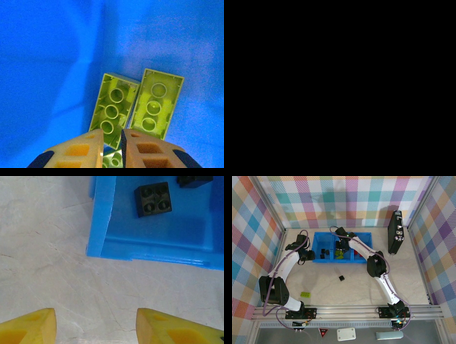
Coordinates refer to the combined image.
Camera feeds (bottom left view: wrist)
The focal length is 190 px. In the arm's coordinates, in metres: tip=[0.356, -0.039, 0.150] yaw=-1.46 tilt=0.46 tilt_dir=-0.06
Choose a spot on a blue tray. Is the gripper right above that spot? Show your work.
Blue tray: pixel (104, 196)
Spot straight below the gripper: (85, 277)
Error right in the picture: about 0.007 m
Error up in the picture: about 0.064 m
Picture right, in the arm's axes = (cos(yaw), sin(yaw)) = (cos(-1.46), sin(-1.46)) = (0.111, -0.994)
Picture up, in the arm's axes = (-sin(yaw), cos(yaw)) = (0.994, 0.111)
Move = error right * picture right + error up * picture up = 0.007 * (0.111, -0.994) + 0.064 * (0.994, 0.111) = (0.064, 0.000) m
Goal = tip + move = (0.356, -0.039) + (0.064, 0.000) = (0.420, -0.039) m
Length of the move = sqrt(0.064^2 + 0.000^2) = 0.064 m
Lined up (within 0.02 m)? 0.064 >= 0.02, so no
